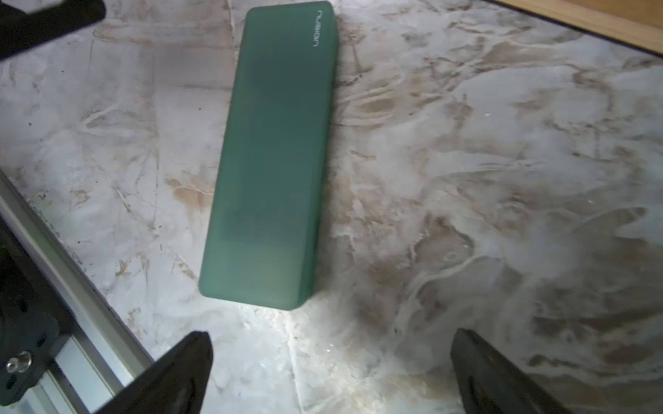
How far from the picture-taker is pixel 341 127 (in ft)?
0.624

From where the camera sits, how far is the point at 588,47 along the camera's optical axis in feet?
0.542

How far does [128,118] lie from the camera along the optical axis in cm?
23.1

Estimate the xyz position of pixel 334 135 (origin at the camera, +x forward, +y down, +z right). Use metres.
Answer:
(0.190, -0.050, 0.003)

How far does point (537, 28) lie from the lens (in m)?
0.174

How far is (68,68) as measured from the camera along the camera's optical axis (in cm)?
25.7

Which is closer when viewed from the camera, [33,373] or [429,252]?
[429,252]

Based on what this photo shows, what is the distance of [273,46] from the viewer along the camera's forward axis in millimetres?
183

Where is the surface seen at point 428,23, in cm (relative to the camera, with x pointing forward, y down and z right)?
(19.0, -13.0, 7.3)

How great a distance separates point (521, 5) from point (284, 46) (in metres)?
0.162

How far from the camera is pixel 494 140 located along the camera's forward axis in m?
0.167

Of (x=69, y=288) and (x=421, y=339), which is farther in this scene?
(x=69, y=288)

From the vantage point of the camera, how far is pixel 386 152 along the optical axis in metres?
0.180

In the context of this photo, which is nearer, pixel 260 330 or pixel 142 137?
pixel 260 330

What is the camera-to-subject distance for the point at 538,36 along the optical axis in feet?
0.567

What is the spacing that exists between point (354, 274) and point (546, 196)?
0.418ft

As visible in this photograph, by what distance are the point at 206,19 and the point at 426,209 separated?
0.819 ft

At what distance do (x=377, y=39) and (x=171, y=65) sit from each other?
185 millimetres

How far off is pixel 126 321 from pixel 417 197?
9.14 inches

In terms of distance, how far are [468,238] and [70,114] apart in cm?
36.3

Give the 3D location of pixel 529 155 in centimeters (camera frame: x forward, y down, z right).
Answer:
(16.2, -3.1, 12.7)
